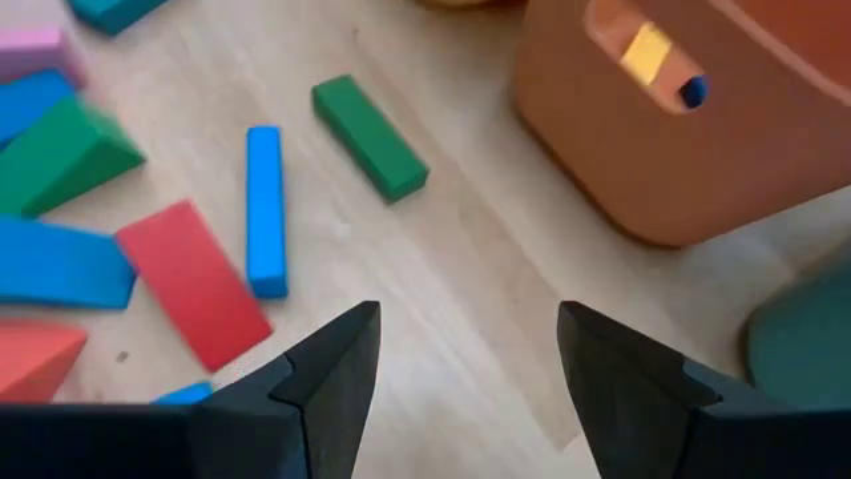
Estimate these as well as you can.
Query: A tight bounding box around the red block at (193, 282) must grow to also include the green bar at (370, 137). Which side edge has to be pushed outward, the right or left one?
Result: right
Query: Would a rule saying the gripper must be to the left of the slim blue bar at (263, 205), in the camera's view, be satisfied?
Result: no
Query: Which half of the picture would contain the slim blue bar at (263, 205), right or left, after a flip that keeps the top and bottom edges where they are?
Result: right
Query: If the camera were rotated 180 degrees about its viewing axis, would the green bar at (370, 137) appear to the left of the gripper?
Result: no
